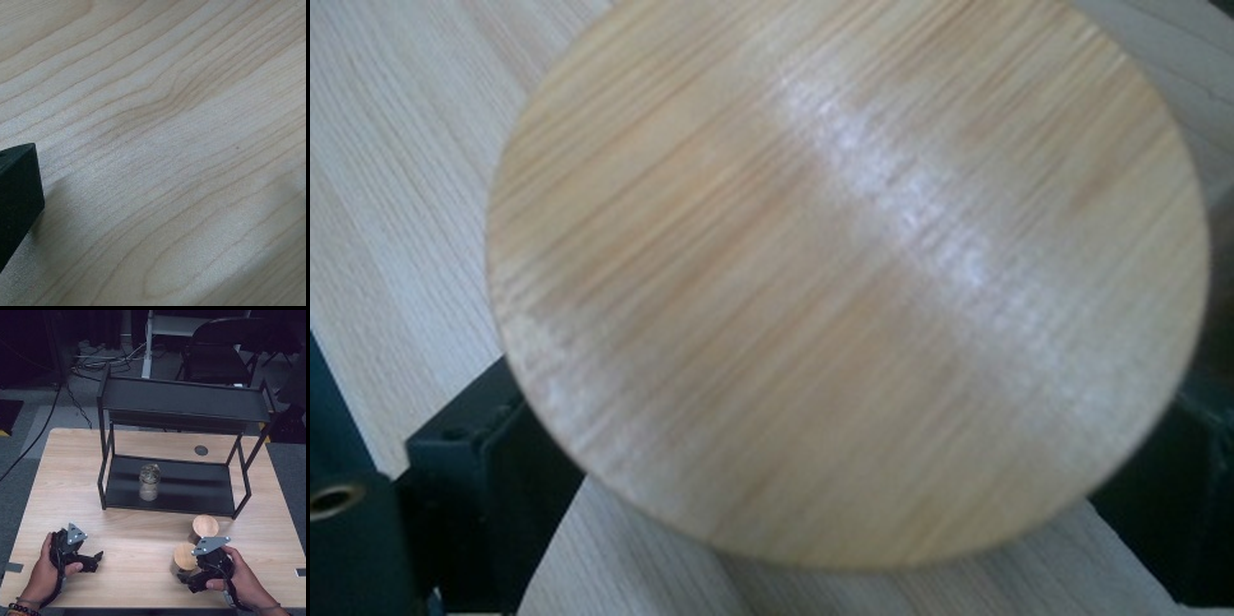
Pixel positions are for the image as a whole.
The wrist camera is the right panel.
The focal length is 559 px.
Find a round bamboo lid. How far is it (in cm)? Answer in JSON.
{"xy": [852, 278], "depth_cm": 5.0}
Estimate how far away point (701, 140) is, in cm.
5.6
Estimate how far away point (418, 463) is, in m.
0.061
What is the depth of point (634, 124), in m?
0.057
